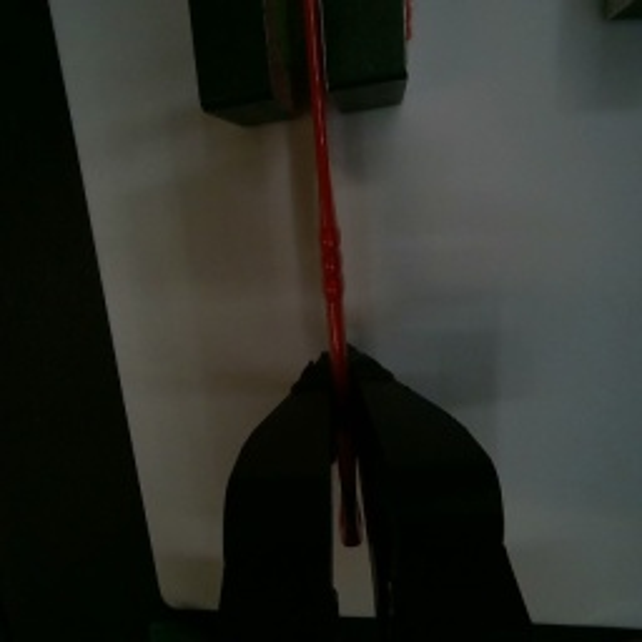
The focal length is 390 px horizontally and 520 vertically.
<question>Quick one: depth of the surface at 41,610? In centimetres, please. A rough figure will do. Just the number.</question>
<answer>18</answer>
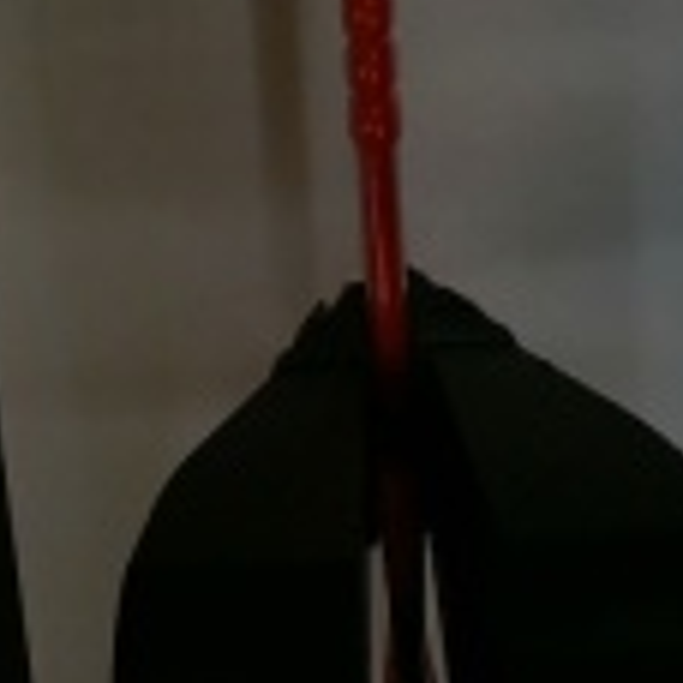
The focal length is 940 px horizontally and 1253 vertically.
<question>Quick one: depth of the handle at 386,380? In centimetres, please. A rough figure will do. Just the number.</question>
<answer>11</answer>
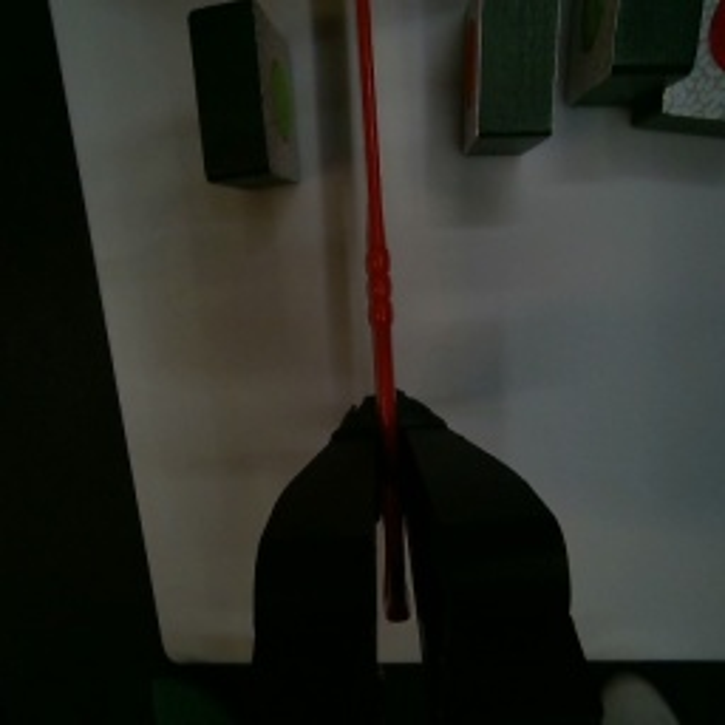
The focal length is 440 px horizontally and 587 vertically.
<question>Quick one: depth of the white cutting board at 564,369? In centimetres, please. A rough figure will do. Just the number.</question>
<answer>15</answer>
